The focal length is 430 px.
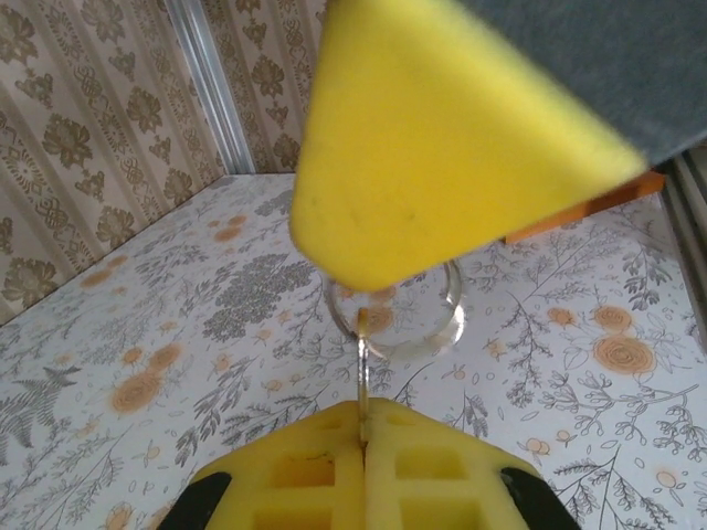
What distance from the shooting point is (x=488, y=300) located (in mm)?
394

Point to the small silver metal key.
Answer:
[360, 375]

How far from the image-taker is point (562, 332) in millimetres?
345

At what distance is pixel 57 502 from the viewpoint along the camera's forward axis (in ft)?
0.985

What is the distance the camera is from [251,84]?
2.530 feet

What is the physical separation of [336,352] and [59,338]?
326 millimetres

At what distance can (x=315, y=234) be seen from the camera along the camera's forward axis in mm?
58

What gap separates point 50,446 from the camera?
0.344 meters

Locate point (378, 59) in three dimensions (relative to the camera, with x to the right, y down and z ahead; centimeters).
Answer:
(0.2, -2.0, 4.1)

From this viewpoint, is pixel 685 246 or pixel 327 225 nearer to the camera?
pixel 327 225

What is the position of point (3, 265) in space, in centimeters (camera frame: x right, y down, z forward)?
(-43.6, 0.0, 52.5)

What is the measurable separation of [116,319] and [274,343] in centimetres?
21.2

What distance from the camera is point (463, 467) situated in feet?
0.216

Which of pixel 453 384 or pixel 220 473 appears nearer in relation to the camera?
pixel 220 473

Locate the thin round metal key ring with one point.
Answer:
[455,320]

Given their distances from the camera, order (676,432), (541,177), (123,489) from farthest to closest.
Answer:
(123,489) → (676,432) → (541,177)

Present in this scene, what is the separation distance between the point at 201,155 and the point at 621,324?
2.393ft

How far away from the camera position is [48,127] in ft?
1.844

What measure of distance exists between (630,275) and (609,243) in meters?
0.056
